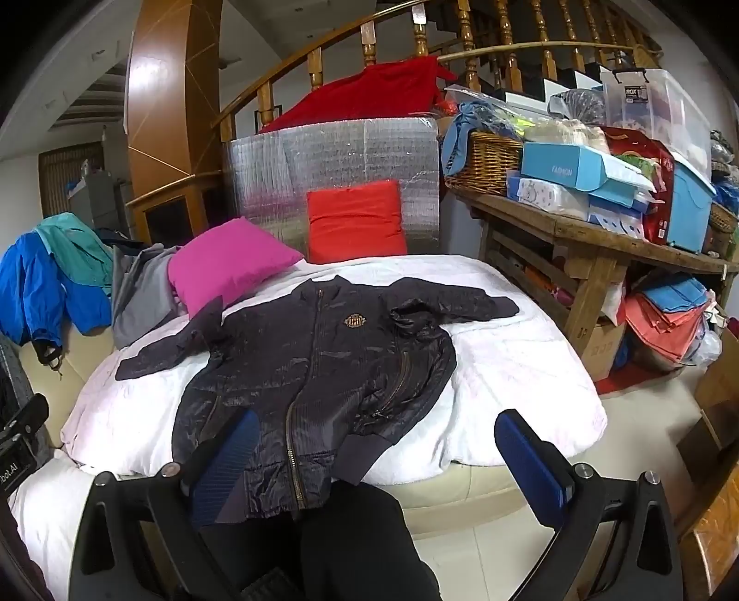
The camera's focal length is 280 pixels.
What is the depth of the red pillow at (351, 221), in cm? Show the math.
True size ~ 41.2 cm
Opposite edges: (309, 227), (401, 216)
Apparent size = sqrt((401 - 309)**2 + (227 - 216)**2) = 93 px
Depth = focal length * true size / apparent size = 280 * 41.2 / 93 = 124.0 cm
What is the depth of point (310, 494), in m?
0.29
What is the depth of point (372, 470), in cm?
37.3
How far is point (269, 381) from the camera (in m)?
0.50
